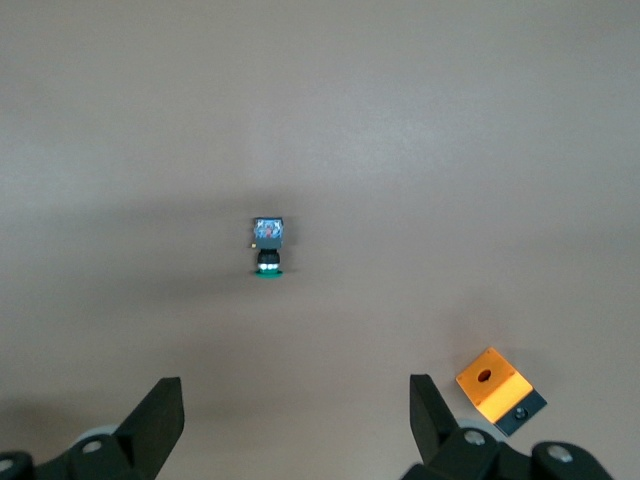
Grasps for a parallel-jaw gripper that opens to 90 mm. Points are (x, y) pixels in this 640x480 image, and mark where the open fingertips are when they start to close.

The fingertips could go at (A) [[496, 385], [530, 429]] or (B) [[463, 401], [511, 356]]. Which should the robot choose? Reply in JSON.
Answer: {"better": "B", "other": "finger_hits_object"}

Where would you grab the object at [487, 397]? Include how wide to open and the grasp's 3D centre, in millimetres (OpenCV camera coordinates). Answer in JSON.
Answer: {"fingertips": [[483, 420], [532, 377]], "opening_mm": 89, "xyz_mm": [257, 218, 531]}

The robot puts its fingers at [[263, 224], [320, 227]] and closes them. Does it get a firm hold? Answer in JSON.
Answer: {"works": false, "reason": "finger_hits_object"}

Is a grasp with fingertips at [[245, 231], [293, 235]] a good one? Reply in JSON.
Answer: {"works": true}

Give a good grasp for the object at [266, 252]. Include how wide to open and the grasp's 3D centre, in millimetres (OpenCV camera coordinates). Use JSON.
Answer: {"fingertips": [[248, 244], [290, 244]], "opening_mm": 56, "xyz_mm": [-71, 4, 521]}

